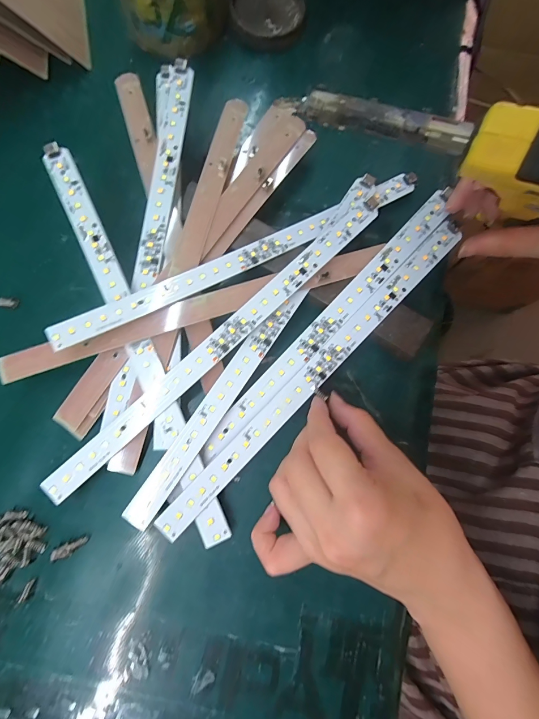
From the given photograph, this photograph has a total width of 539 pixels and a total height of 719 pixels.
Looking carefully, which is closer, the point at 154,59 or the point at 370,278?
the point at 370,278

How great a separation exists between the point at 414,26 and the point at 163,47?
235 millimetres

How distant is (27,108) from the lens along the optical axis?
27.9cm

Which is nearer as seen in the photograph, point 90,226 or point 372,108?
point 372,108

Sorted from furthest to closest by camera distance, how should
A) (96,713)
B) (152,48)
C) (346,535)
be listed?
(152,48) > (96,713) > (346,535)

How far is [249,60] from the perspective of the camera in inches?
11.60

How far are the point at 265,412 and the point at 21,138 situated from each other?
0.30 m

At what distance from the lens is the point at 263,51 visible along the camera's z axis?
0.29 metres

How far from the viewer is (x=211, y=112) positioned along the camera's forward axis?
0.29 m

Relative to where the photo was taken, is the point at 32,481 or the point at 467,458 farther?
the point at 467,458

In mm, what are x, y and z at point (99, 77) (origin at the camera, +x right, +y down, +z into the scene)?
(-148, -245, 286)

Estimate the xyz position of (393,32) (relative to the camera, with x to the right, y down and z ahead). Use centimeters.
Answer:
(12.0, -31.6, 31.7)

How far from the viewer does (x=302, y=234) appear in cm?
24.6

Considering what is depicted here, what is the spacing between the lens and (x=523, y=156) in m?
0.15

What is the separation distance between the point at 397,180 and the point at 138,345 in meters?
0.23

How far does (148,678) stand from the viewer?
19.7cm

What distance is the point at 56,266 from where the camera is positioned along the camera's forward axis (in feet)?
0.83

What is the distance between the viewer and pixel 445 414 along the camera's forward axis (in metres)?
0.32

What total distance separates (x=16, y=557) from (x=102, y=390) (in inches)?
4.45

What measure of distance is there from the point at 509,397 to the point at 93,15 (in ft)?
1.67

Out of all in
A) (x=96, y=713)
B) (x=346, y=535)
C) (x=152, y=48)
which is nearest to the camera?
(x=346, y=535)

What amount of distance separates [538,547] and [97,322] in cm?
34.5

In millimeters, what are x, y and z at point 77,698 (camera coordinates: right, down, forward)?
(-114, 202, 196)
